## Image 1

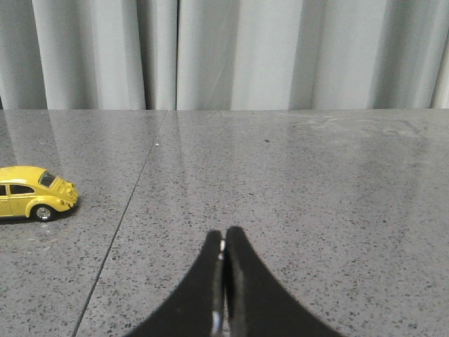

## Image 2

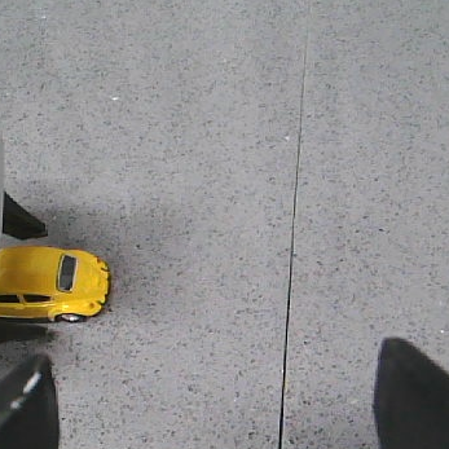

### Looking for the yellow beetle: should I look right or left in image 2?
left

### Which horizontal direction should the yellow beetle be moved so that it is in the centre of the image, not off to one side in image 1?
right

